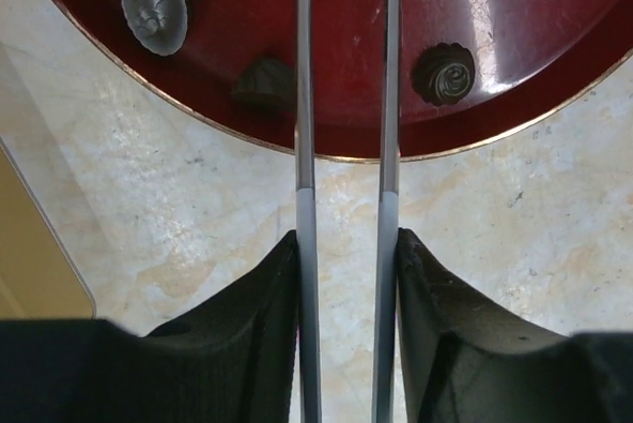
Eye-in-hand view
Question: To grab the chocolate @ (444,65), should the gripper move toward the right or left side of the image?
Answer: right

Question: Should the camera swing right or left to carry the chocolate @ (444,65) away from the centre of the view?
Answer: left

